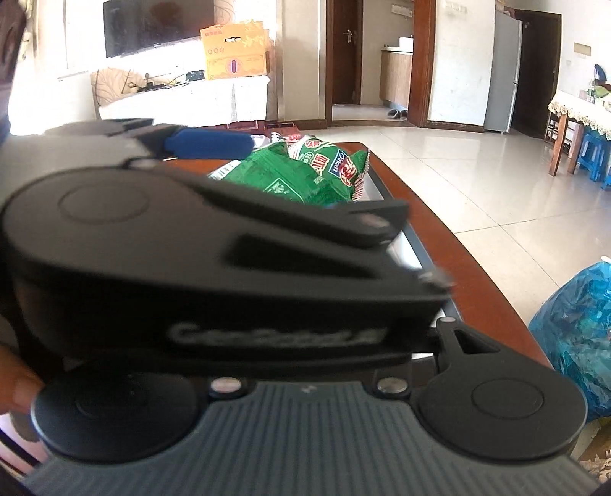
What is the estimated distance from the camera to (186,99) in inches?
64.39

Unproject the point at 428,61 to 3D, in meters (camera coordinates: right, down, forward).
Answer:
(1.140, -1.701, 2.180)

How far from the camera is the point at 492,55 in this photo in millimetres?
2141

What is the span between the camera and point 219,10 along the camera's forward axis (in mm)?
1603

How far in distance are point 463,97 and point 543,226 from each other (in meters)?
1.977

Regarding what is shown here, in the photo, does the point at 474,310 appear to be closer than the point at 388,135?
Yes

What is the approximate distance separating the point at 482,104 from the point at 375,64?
1551 mm

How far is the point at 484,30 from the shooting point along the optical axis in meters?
1.943

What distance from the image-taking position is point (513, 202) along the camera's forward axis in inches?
53.96

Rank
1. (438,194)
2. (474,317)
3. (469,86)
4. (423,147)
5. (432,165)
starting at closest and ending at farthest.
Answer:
1. (474,317)
2. (438,194)
3. (432,165)
4. (423,147)
5. (469,86)

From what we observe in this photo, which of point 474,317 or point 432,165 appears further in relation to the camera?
point 432,165

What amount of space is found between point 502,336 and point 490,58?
3.371m

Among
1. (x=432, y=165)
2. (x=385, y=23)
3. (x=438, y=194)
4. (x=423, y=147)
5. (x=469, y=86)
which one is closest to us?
(x=438, y=194)

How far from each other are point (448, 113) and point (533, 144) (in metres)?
1.426

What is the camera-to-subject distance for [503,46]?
2.080m

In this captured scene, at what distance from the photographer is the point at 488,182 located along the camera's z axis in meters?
1.563

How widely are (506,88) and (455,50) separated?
975 mm

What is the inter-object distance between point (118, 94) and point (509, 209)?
3034 mm

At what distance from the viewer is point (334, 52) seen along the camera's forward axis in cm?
314.4

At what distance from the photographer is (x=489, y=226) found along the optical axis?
3.799ft

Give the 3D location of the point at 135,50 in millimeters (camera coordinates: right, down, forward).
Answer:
(-1421, -1496, 1557)

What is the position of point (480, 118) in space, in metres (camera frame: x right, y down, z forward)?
(1.972, -1.381, 2.647)

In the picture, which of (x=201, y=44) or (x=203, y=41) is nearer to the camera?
(x=203, y=41)
